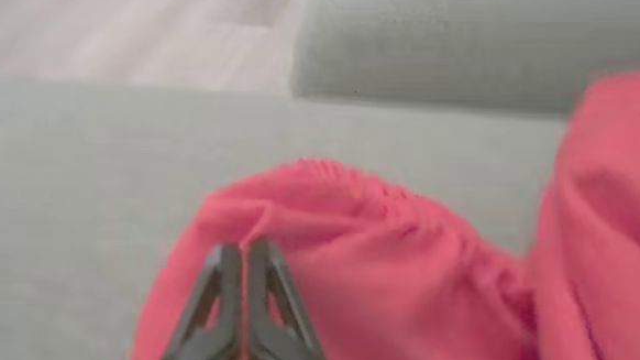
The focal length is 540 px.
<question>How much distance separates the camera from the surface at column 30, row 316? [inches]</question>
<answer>I'd say 7 inches.</answer>
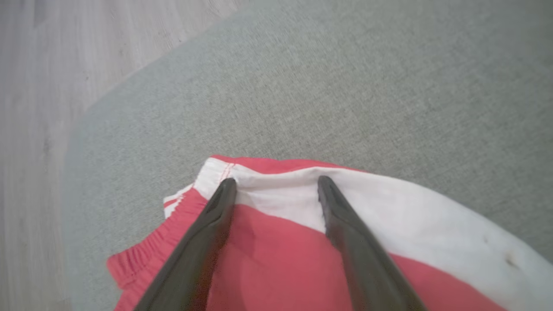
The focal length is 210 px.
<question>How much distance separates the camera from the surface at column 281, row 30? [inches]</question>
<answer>I'd say 6 inches.</answer>
